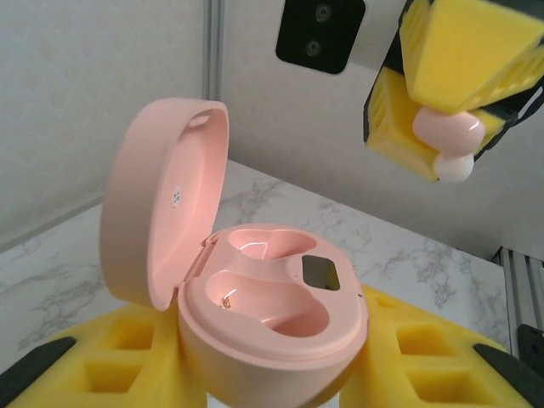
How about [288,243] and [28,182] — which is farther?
[28,182]

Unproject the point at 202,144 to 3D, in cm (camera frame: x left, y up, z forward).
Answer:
(1.8, 1.6, 8.8)

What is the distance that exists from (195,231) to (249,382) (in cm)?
4.8

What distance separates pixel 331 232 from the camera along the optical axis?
0.646m

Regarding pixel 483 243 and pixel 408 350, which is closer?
pixel 408 350

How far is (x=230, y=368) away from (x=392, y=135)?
0.090 m

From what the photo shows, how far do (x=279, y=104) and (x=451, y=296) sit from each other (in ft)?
1.751

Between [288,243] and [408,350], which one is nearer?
[408,350]

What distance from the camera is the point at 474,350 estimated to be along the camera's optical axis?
0.200ft

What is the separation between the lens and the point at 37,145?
1.692 ft

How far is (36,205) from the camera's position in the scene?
0.552 meters

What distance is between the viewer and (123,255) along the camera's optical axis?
5.8cm

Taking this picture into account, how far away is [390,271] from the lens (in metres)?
0.574

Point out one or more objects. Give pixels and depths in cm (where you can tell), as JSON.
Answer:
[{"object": "pink earbud", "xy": [448, 131], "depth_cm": 9.9}, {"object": "open pink case", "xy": [272, 323]}, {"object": "small dark window", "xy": [320, 272]}]

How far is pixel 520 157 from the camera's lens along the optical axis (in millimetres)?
594

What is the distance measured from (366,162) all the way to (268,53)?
1.080ft

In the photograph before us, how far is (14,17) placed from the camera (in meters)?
0.426

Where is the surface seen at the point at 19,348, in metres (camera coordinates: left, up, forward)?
(0.289, -0.168, 0.382)
